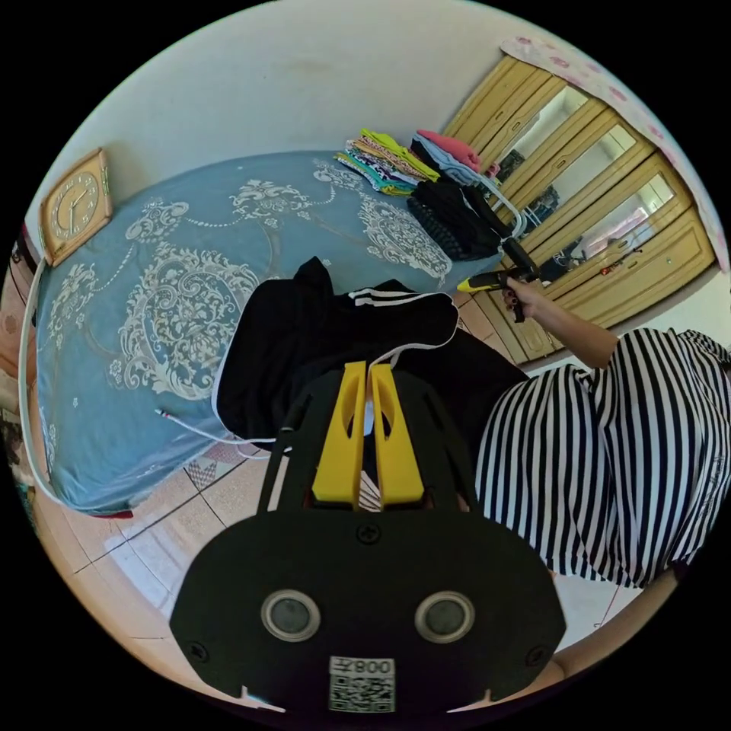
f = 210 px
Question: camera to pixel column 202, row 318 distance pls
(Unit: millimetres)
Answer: 371

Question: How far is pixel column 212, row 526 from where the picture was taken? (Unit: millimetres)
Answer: 663

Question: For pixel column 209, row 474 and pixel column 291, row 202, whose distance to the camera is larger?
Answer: pixel column 209, row 474

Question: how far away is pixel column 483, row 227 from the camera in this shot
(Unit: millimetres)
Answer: 731

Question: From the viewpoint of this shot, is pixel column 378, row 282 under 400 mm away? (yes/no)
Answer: No.

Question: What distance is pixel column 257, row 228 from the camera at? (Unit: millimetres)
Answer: 486

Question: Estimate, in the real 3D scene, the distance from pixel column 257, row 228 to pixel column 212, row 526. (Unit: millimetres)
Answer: 1198

